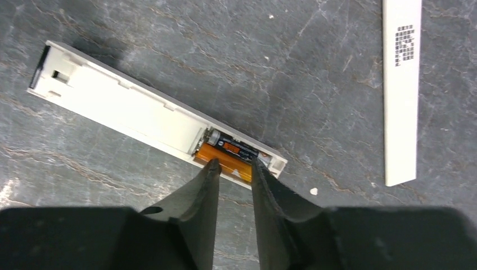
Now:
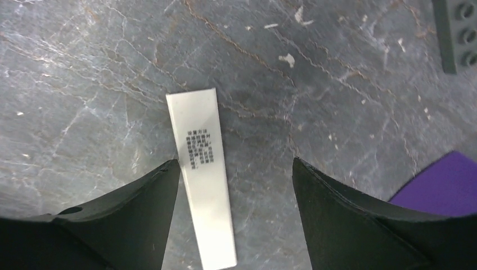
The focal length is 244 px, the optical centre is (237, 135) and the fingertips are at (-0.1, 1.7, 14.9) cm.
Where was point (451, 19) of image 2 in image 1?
out of view
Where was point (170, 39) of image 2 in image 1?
out of view
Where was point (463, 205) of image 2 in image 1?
out of view
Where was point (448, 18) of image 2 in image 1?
out of view
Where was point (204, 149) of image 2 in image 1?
[408, 46]
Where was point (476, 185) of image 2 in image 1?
out of view
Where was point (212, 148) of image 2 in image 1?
[414, 44]
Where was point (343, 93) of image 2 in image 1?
out of view
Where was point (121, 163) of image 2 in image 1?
[336, 65]
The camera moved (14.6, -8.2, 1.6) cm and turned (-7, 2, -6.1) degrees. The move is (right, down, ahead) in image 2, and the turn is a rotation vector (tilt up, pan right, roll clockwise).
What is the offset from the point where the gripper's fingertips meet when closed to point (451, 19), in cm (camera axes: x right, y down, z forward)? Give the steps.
Same point in image 1: out of view, so can't triangulate
Estimated depth ≈ 14.8 cm
Right of the camera ≈ 13.2 cm
Down from the camera ≈ -7.1 cm
Offset = (right, down, depth) - fingertips = (13.2, -7.1, 14.8) - (-0.1, 1.7, 14.9) = (13.3, -8.8, -0.1) cm
Would the fingertips close on that exact spot? no
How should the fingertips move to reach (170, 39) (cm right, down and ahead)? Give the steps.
Same point in image 1: out of view, so can't triangulate
Estimated depth ≈ 13.2 cm
Right of the camera = (x - centre x) * depth / focal length = (170 - 237) * 13.2 / 244 = -3.6 cm
Down from the camera = (y - centre y) * depth / focal length = (39 - 135) * 13.2 / 244 = -5.2 cm
Offset = (right, down, depth) - fingertips = (-3.6, -5.2, 13.2) - (-0.1, 1.7, 14.9) = (-3.5, -6.9, -1.7) cm
Would the fingertips close on that exact spot? no
